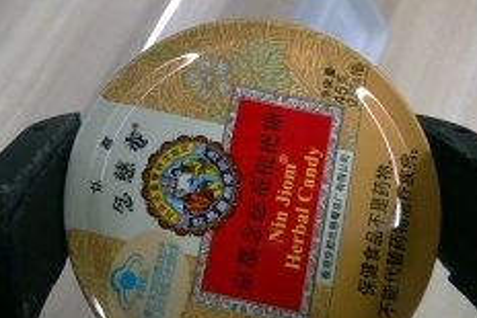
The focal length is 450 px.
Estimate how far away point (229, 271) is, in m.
0.076
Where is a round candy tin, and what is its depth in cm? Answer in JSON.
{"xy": [253, 202], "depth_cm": 7.7}
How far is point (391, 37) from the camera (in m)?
0.256
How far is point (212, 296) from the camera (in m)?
0.076
